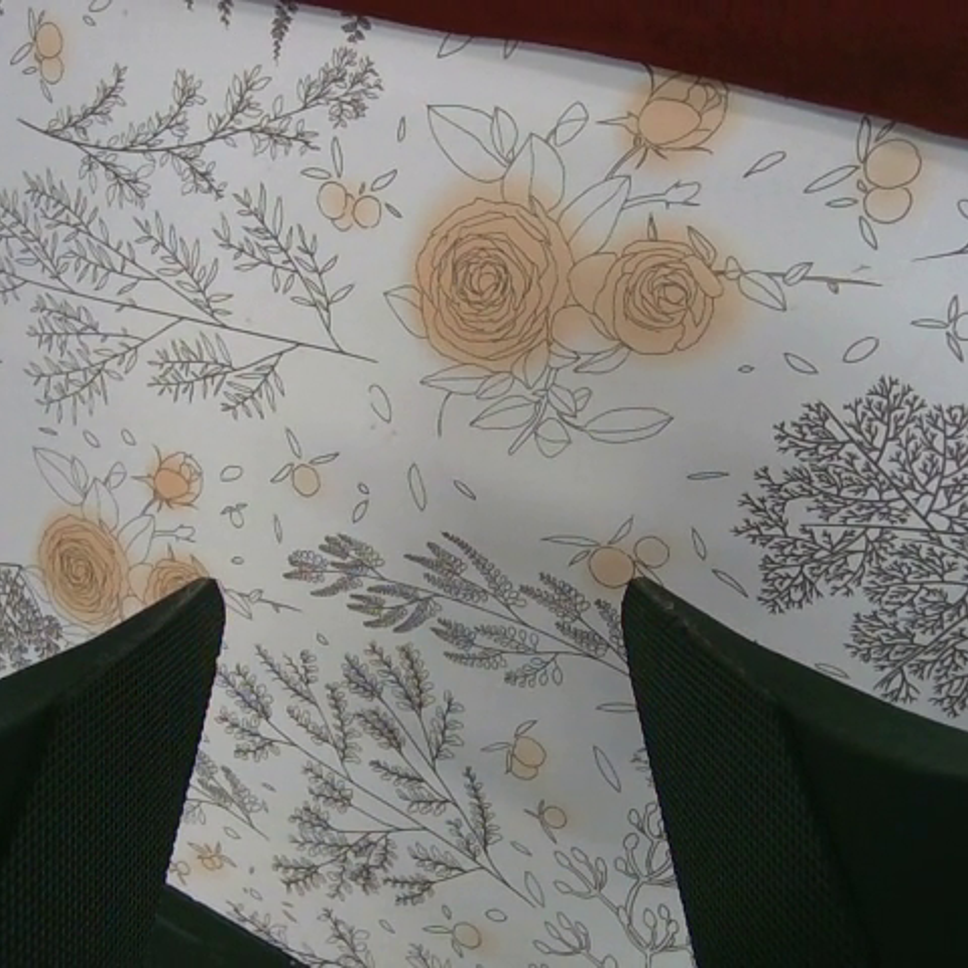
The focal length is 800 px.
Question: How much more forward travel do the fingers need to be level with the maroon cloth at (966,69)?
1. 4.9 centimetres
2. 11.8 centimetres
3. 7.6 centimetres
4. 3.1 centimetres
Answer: 3. 7.6 centimetres

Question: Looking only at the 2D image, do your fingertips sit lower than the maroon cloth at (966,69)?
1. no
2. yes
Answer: 2. yes

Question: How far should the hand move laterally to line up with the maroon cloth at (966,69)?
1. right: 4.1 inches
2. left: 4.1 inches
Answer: 1. right: 4.1 inches

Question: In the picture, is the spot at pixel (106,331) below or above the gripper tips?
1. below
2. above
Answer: 2. above

